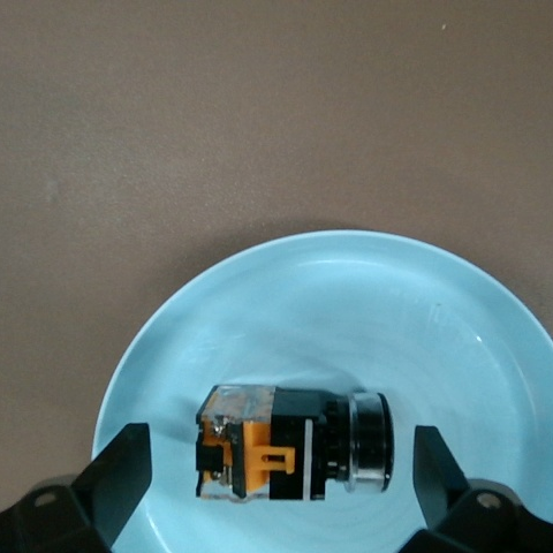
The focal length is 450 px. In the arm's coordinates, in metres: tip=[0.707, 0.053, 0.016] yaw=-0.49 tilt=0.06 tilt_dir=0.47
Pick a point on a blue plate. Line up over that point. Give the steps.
Blue plate: at (444, 334)
Going straight down, the gripper lands at: (282, 450)
Offset right in the image ~ 0.065 m
Offset up in the image ~ 0.039 m
Image right, in the arm's axes = (cos(yaw), sin(yaw)) = (cos(-0.49), sin(-0.49)) = (0.882, -0.471)
Image up, in the arm's axes = (-sin(yaw), cos(yaw)) = (0.471, 0.882)
Move = offset right * image right + offset up * image up = 0.065 * (0.882, -0.471) + 0.039 * (0.471, 0.882) = (0.076, 0.004) m
Target = tip + move = (0.707, 0.053) + (0.076, 0.004) = (0.783, 0.057) m
Length of the move = sqrt(0.076**2 + 0.004**2) = 0.076 m
Lined up already (within 0.02 m)? 0.076 >= 0.02, so no
